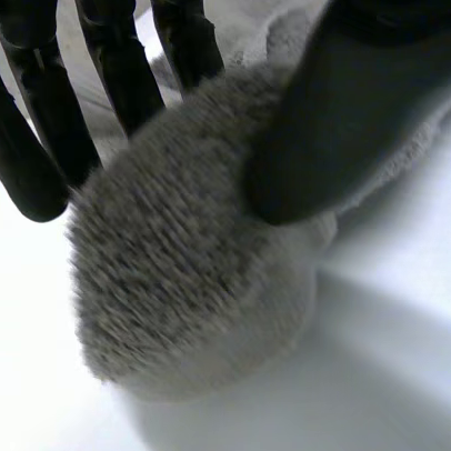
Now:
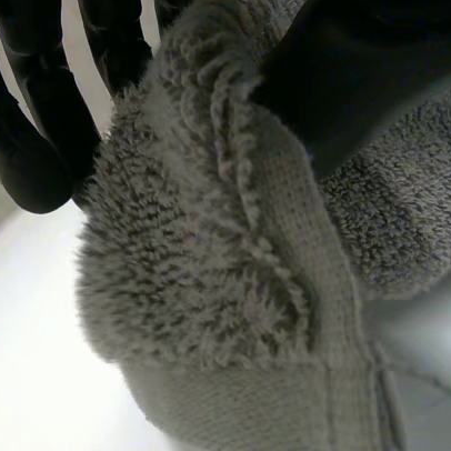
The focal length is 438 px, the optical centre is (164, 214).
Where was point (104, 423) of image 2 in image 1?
[15, 419]
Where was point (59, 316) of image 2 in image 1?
out of view
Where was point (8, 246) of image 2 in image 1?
out of view
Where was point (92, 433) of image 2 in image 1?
[2, 431]
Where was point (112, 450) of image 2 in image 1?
[24, 444]
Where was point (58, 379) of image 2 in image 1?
out of view
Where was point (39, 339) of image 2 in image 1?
out of view
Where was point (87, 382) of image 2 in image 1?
out of view
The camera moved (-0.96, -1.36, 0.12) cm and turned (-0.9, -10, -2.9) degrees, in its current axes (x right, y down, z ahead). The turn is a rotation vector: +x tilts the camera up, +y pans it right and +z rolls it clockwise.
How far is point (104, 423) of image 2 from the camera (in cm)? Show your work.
In image 1: (15, 419)
Lens distortion: small
Corrected for the turn = (15, 419) rotated by (0.9, 10, 2.9) degrees = (88, 396)
Parallax in y = 396 - 423 = -27 px
Pixels from centre = 396 - 214 = 182 px
Depth = (focal length * move down - pixels from centre * move ahead) / parallax = (438 * (-1.36) - 182 * 0.12) / (-27) = (-595.68 - 21.84) / (-27) = -617.52 / (-27) = 22.9 cm
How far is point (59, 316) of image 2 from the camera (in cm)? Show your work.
In image 1: out of view, so can't triangulate
Estimated depth ~ 33.6 cm
